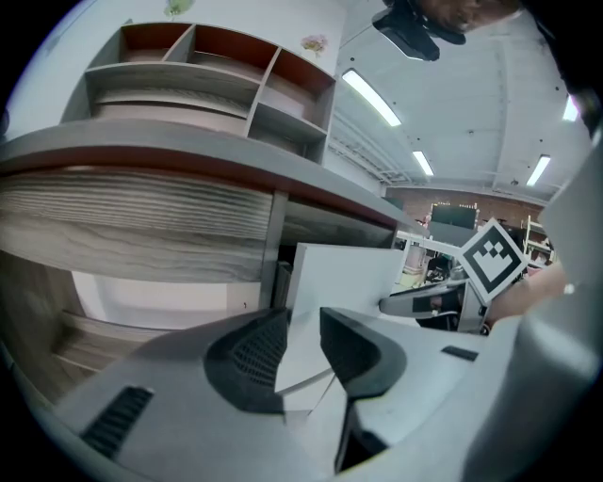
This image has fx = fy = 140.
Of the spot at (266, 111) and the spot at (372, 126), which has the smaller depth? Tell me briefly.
I'd say the spot at (266, 111).

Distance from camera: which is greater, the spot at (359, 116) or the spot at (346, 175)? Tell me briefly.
That would be the spot at (346, 175).

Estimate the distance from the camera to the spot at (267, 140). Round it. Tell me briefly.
The spot at (267, 140) sits about 39cm away.

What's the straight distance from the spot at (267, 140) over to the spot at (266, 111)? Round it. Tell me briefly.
12cm

